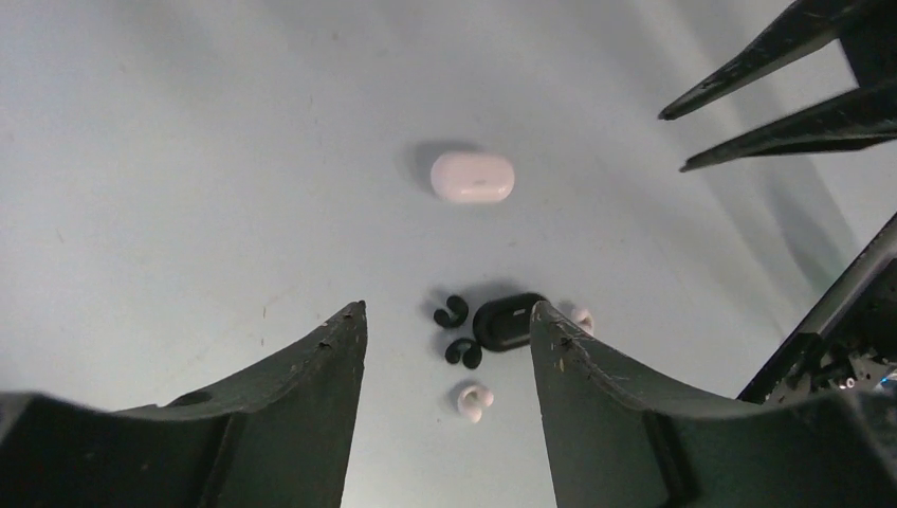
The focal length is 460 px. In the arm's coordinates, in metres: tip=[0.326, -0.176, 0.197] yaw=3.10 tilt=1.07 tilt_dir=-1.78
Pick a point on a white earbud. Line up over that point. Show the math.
White earbud: pixel (475, 399)
Spot straight below the gripper: (370, 326)
Gap right in the picture ≈ 0.079 m
Gap up in the picture ≈ -0.054 m
Picture right, in the arm's axes = (cos(yaw), sin(yaw)) = (cos(3.10), sin(3.10)) = (-0.999, 0.042)
Picture up, in the arm's axes = (-sin(yaw), cos(yaw)) = (-0.042, -0.999)
Move = gap right × picture right + gap up × picture up = 0.079 × (-0.999, 0.042) + (-0.054) × (-0.042, -0.999) = (-0.077, 0.057) m
Target = tip + move = (0.326, -0.176) + (-0.077, 0.057) = (0.249, -0.119) m
Length of the move = √((-0.077)² + 0.057²) = 0.096 m
Already lined up (within 0.02 m)? 0.096 ≥ 0.02, so no
